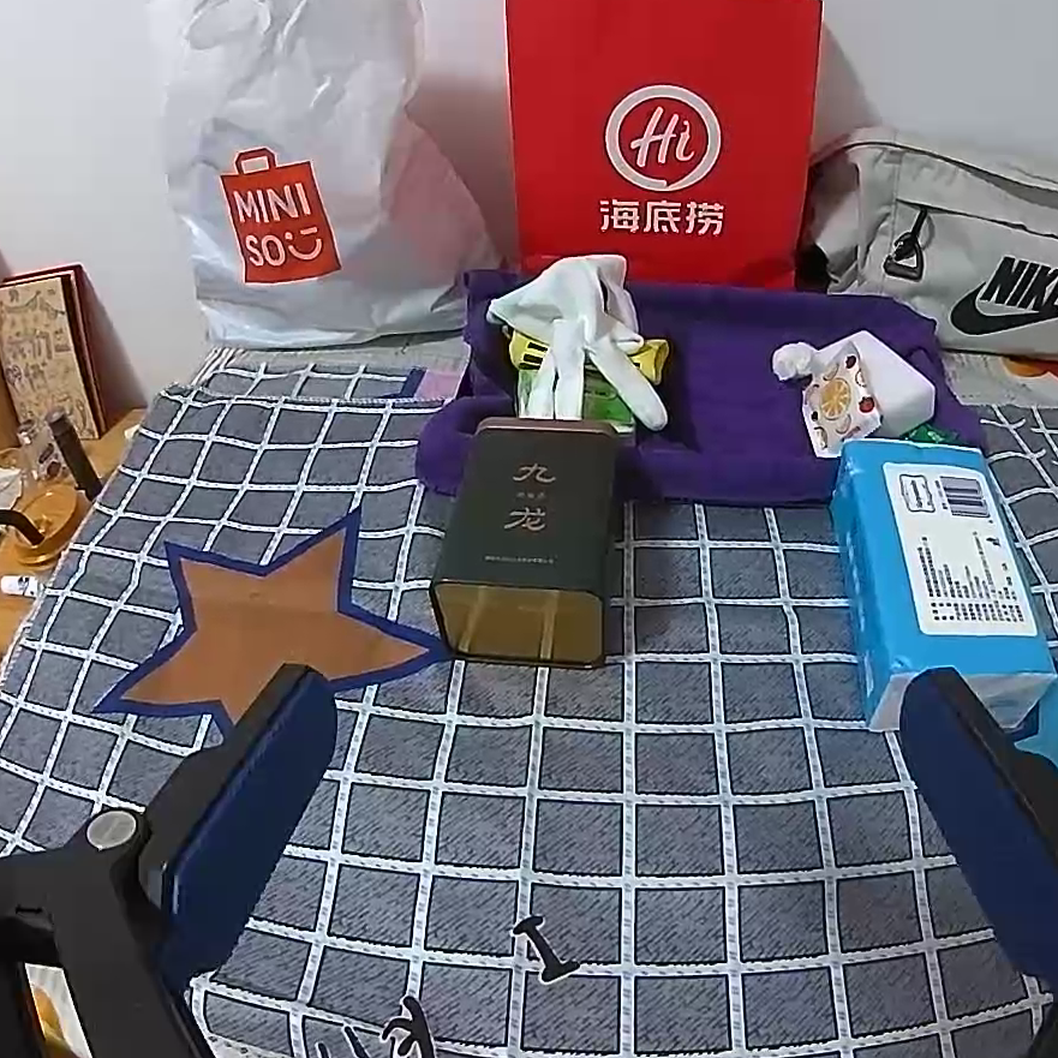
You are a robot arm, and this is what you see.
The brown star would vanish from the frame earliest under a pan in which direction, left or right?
right

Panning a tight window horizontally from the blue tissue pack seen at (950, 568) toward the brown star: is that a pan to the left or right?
left

